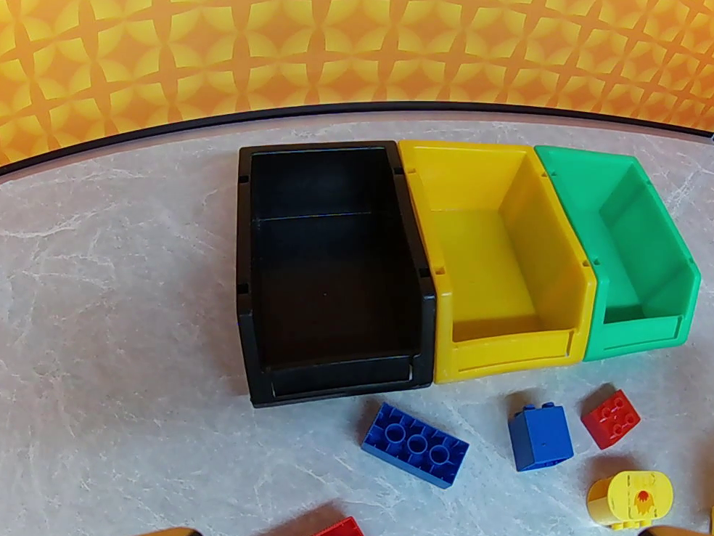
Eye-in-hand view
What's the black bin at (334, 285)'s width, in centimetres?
11.8 cm
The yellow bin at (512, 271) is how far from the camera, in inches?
16.4 in
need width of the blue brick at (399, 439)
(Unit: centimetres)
3.5 cm
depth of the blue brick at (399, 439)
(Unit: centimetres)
31.1 cm
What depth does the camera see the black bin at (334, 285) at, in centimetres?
37.7 cm
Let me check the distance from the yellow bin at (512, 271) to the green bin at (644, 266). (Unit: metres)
0.130 m
